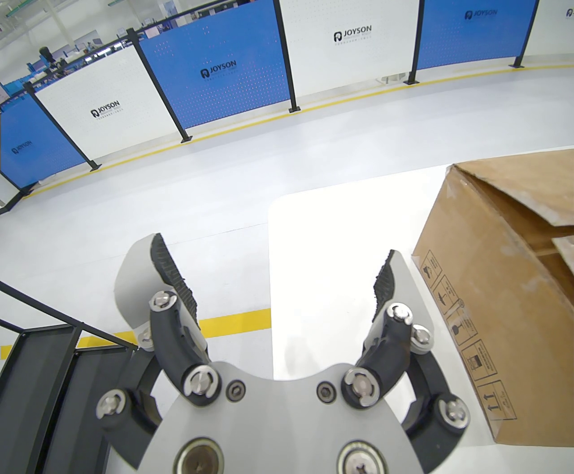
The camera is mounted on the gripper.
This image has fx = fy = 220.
Q1. Estimate the distance between the camera and the tabletop at <350, 223>. Answer in cm. A rough figure will do. Leave out the unit.
A1. 40

Q2. Estimate the distance between the camera and pixel <276, 107>. Answer in cm. A rough figure will do. Leave out the unit.
A2. 264

Q3. Estimate the distance between the camera and pixel <371, 55>. Answer in cm. A rough figure will do. Leave out the unit.
A3. 224

Q4. Estimate the distance between the camera and pixel <151, 164>. Answer in cm. A rough figure will do. Leave out the unit.
A4. 245

Q5. Estimate the distance between the camera and pixel <306, 115>. Answer in cm. A rough figure will do. Leave out the unit.
A5. 246

Q6. Estimate the distance between the camera and pixel <68, 47>. Answer in cm. A rough figure will do. Leave out the unit.
A6. 322

Q7. Say how far the tabletop at <350, 223> is from pixel <145, 107>. Answer in cm. A rough figure will do. Leave out the unit.
A7. 303

Q8. Where along the depth axis is pixel <145, 107>, counting from the camera? Answer in cm. A rough figure will do. Leave out the unit.
A8. 240

